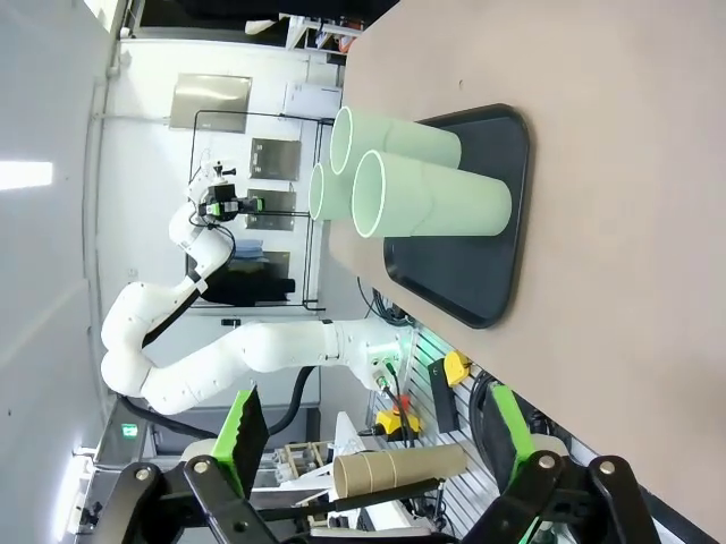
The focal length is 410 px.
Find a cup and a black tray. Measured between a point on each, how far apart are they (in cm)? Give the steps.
Cup: pixel (404, 197), depth ≈ 37.1 cm
Black tray: pixel (465, 274), depth ≈ 51.4 cm
Offset in the image plane ≈ 11.3 cm
Depth offset = 51.4 − 37.1 = 14.3 cm
Distance = √(offset in the image plane² + depth offset²) = √(11.3² + 14.3²) = 18.2 cm
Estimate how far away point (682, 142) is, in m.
0.230
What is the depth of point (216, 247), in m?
0.973
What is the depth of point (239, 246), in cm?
415.4
